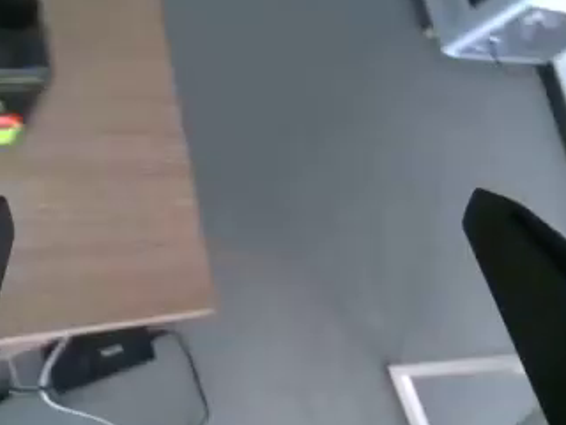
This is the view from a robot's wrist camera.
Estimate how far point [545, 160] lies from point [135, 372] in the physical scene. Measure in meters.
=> 1.926 m
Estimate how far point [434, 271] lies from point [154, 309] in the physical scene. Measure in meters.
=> 1.512 m
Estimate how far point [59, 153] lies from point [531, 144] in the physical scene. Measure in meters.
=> 2.311 m
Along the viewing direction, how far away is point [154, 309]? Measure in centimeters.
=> 40.1 cm
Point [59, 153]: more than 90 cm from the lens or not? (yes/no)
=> No
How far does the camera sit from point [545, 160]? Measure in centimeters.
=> 244.1 cm
